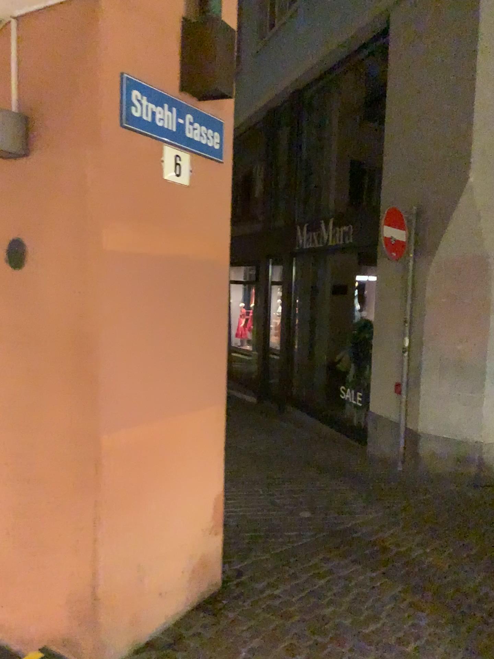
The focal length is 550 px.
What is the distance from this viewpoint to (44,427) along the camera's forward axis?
7.69 ft

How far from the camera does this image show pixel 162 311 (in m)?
2.56

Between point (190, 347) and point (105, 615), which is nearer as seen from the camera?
point (105, 615)

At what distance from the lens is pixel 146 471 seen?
2.52 m

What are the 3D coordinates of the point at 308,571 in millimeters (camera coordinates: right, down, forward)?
(383, 1522, 3348)

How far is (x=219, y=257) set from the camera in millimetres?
2943

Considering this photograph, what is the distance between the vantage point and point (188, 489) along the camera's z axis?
285 cm

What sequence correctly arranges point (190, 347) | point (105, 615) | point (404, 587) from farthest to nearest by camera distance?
point (404, 587), point (190, 347), point (105, 615)

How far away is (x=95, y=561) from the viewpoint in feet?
7.60

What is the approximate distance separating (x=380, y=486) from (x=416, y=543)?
1.07 metres

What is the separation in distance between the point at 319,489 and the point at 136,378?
289 cm

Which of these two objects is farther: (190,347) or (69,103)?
(190,347)

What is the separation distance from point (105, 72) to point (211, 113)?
67cm

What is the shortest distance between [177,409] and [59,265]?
3.00 feet

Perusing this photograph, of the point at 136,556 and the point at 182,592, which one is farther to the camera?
the point at 182,592

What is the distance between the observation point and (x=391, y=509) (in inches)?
173

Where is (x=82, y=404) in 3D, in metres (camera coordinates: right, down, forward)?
(-0.66, 0.33, 2.22)

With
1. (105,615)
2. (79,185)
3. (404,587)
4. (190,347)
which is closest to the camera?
(79,185)

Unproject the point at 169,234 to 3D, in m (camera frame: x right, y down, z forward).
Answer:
(-0.36, -0.41, 2.56)

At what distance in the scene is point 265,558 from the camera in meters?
3.49

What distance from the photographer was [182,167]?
2596 millimetres

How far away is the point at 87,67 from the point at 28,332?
1105 mm

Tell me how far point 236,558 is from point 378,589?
2.88 feet
